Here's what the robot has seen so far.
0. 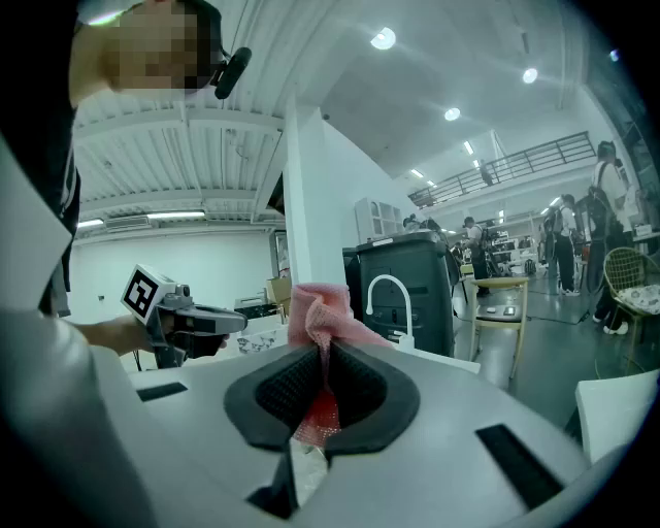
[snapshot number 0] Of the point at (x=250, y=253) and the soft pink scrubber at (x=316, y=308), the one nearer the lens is the soft pink scrubber at (x=316, y=308).
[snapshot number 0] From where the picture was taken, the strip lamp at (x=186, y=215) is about 2.25 meters away.
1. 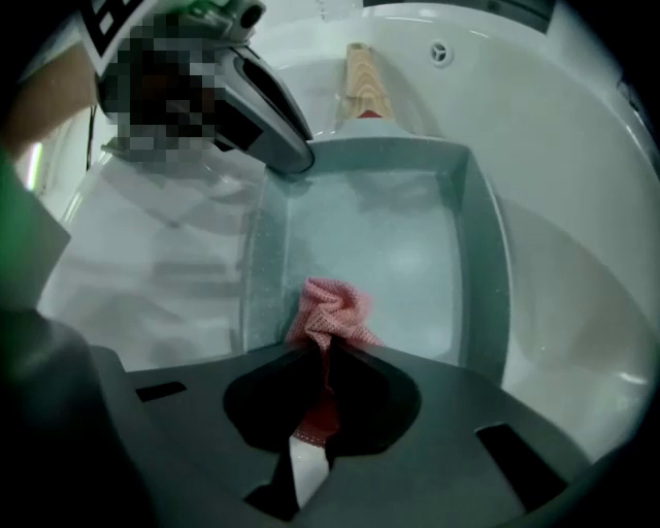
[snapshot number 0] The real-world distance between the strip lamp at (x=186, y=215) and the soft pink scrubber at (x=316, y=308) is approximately 3.53 meters.
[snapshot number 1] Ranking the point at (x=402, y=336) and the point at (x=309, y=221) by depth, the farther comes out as the point at (x=309, y=221).
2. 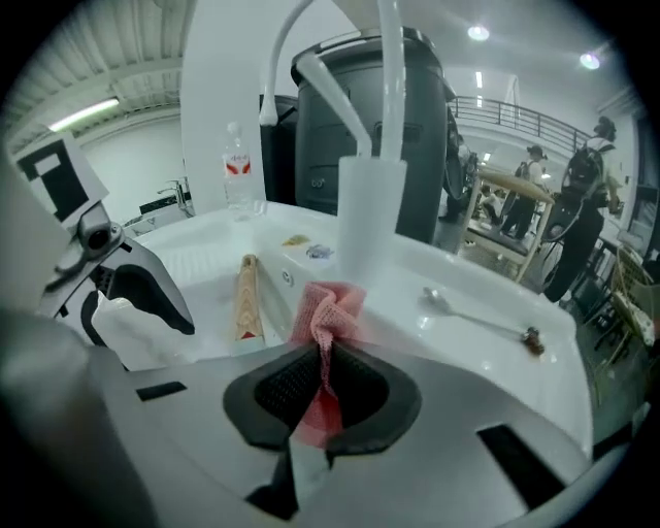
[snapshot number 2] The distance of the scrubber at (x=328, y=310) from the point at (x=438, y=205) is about 0.52 meters.
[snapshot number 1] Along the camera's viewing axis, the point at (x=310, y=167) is 0.11 meters out.
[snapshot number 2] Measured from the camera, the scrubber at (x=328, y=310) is 0.10 meters away.
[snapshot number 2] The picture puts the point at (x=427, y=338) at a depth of 0.10 meters.
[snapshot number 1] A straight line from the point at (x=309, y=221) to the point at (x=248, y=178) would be 0.10 meters long.
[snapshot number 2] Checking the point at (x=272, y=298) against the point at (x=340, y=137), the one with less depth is the point at (x=272, y=298).
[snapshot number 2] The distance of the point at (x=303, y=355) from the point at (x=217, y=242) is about 0.40 meters.
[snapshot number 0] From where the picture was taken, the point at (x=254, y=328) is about 1.21 meters away.
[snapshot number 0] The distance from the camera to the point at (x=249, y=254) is 3.50 meters.
